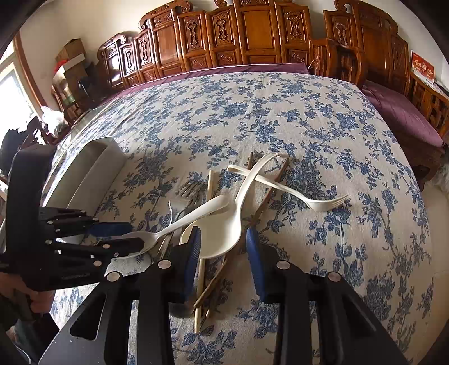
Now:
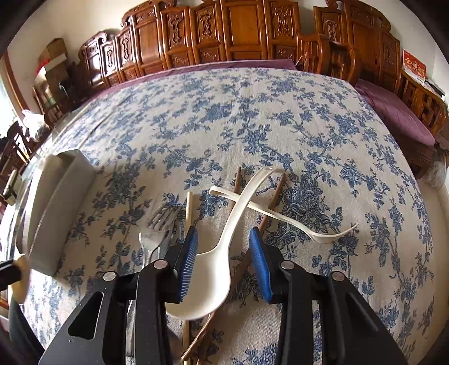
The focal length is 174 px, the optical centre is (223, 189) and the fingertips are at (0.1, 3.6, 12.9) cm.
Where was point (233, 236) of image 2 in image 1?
[244, 202]
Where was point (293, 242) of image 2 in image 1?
[293, 209]
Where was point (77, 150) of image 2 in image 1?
[111, 138]
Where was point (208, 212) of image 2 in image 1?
[226, 185]
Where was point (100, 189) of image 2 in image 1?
[131, 171]
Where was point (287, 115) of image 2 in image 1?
[294, 113]
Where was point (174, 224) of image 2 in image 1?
[197, 194]
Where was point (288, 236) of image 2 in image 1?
[289, 204]
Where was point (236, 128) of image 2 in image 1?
[250, 123]
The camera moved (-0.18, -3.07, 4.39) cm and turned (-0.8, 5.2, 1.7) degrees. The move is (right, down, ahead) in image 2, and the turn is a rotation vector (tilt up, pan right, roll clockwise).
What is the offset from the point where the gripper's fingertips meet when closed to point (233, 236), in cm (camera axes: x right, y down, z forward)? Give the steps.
Match in image 1: (244, 202)
Lens distortion: small
Without the rotation = (244, 202) rotated by (0.8, -5.2, -1.7) degrees = (228, 199)
Shift in y = 199 - 236 = -37 px
Pixels from centre = 199 - 189 = 10 px
Depth = (focal length × move down - pixels from centre × move ahead) / shift = (174 × (-3.07) - 10 × 4.39) / (-37) = (-534.18 - 43.9) / (-37) = -578.08 / (-37) = 15.6 cm
Right of the camera ≈ 0.9 cm
Down from the camera ≈ 4.4 cm
Offset = (right, down, depth) - fingertips = (0.9, 4.4, 15.6) - (0.1, 3.6, 12.9) = (0.8, 0.8, 2.7) cm
Between the fingers? no
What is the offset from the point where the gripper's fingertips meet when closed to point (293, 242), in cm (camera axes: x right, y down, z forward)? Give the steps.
Match in image 1: (293, 209)
Lens distortion: too large to triangulate
Depth ≈ 14.2 cm
Right of the camera ≈ 6.3 cm
Down from the camera ≈ 4.8 cm
Offset = (right, down, depth) - fingertips = (6.3, 4.8, 14.2) - (0.1, 3.6, 12.9) = (6.2, 1.2, 1.3) cm
Between the fingers? no
